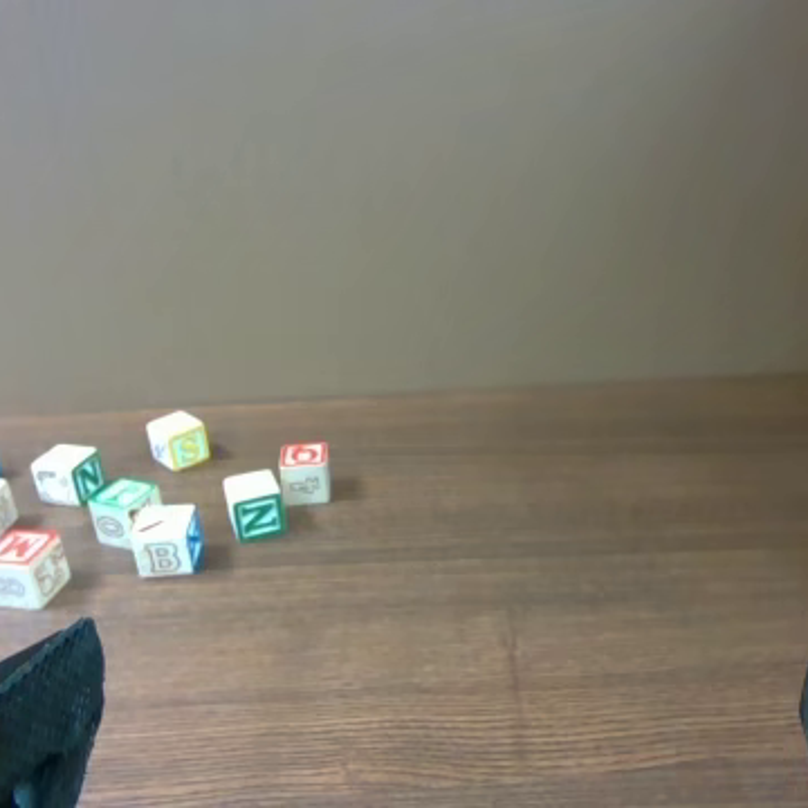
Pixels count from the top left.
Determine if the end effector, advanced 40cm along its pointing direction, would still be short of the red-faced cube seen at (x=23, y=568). No
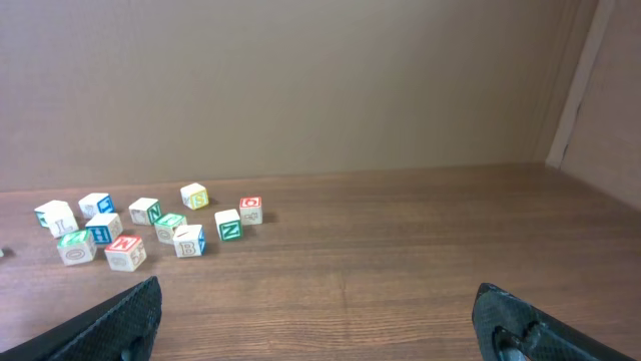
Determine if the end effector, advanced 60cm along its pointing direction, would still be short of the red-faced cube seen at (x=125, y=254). No
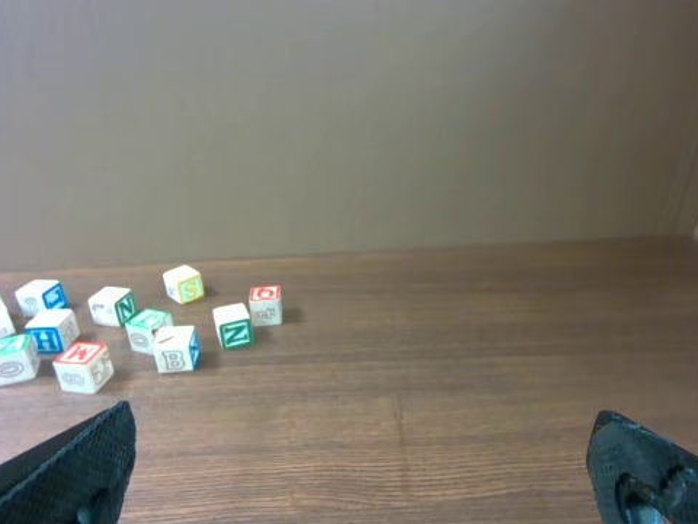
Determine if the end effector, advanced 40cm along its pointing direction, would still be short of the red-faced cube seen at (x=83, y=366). No
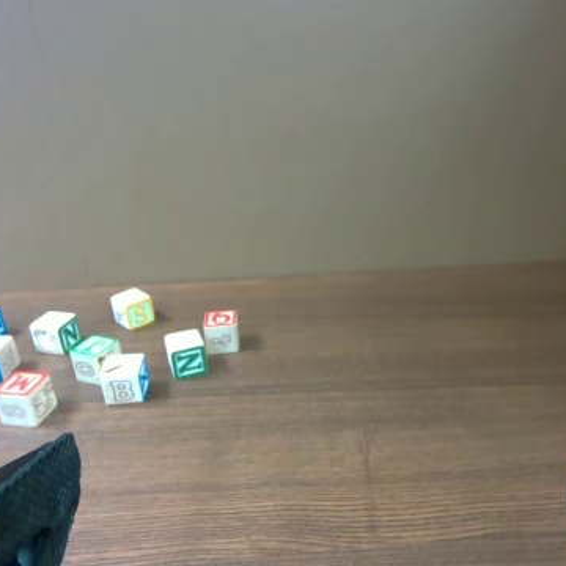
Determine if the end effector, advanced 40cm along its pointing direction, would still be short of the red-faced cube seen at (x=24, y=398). No
